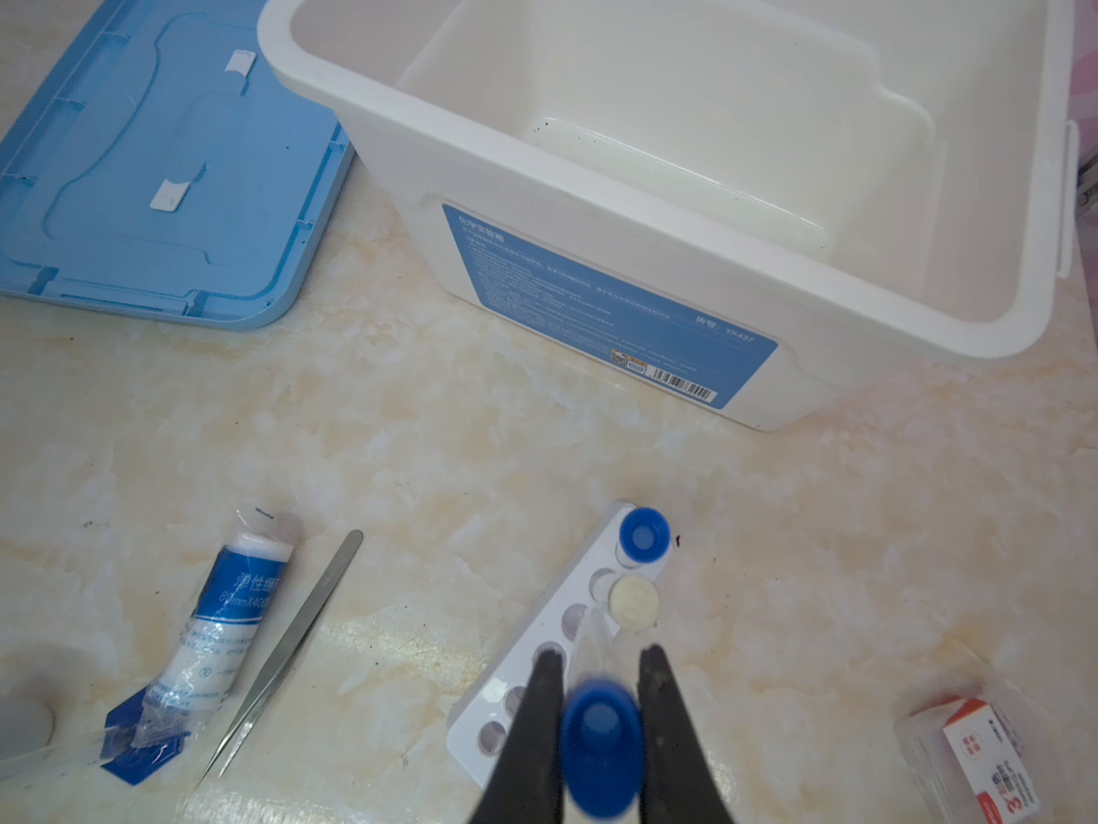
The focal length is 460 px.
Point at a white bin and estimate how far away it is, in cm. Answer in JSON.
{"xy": [757, 196], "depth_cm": 38.4}
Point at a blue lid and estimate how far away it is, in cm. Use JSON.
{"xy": [149, 201], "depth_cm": 35.1}
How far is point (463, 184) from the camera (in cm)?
20.6
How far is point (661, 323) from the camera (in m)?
0.245
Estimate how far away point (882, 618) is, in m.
0.294
